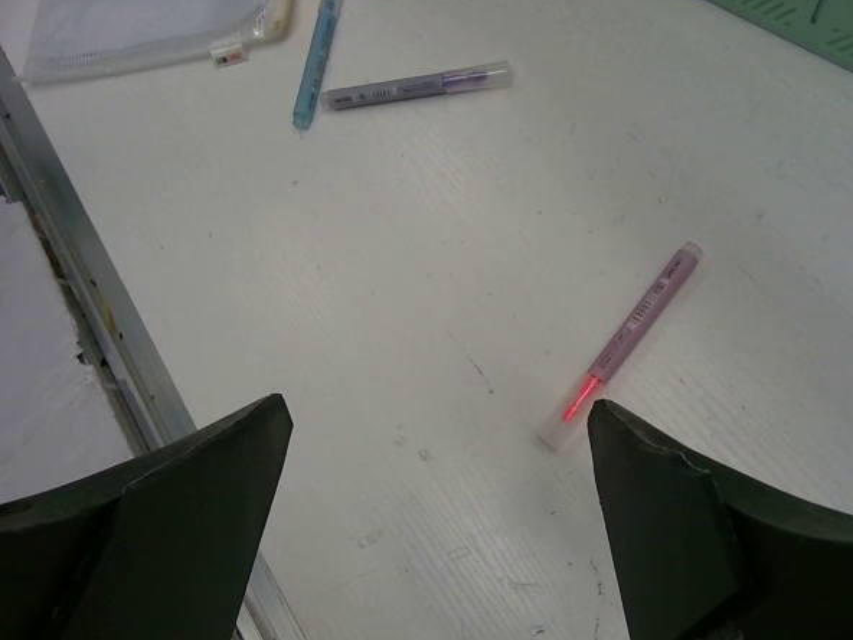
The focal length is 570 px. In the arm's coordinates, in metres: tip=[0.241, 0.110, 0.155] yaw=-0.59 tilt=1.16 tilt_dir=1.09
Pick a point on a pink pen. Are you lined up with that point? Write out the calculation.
Pink pen: at (571, 412)
Going straight down, the gripper lands at: (517, 453)
Offset right in the picture ≈ 0.027 m
Offset up in the picture ≈ 0.018 m
Picture right, in the arm's axes = (cos(yaw), sin(yaw)) = (cos(-0.59), sin(-0.59)) = (0.831, -0.556)
Picture up, in the arm's axes = (-sin(yaw), cos(yaw)) = (0.556, 0.831)
Move = offset right × picture right + offset up × picture up = 0.027 × (0.831, -0.556) + 0.018 × (0.556, 0.831) = (0.032, 0.000) m
Target = tip + move = (0.241, 0.110) + (0.032, 0.000) = (0.273, 0.110) m
Length of the move = √(0.032² + 0.000²) = 0.032 m
Lined up (within 0.02 m)? 0.032 ≥ 0.02, so no
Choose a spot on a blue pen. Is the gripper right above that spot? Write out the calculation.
Blue pen: at (309, 92)
Going straight down, the gripper lands at: (517, 453)
Offset right in the picture ≈ -0.127 m
Offset up in the picture ≈ 0.226 m
Picture right, in the arm's axes = (cos(yaw), sin(yaw)) = (cos(-0.59), sin(-0.59)) = (0.831, -0.556)
Picture up, in the arm's axes = (-sin(yaw), cos(yaw)) = (0.556, 0.831)
Move = offset right × picture right + offset up × picture up = -0.127 × (0.831, -0.556) + 0.226 × (0.556, 0.831) = (0.020, 0.258) m
Target = tip + move = (0.241, 0.110) + (0.020, 0.258) = (0.261, 0.368) m
Length of the move = √(0.020² + 0.258²) = 0.259 m
Lined up (within 0.02 m)? 0.259 ≥ 0.02, so no
